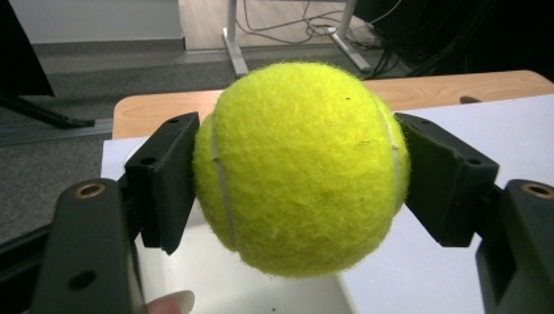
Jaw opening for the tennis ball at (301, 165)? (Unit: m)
About 0.069 metres.
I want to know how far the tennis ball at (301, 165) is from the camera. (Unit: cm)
The tennis ball at (301, 165) sits about 7.4 centimetres away.
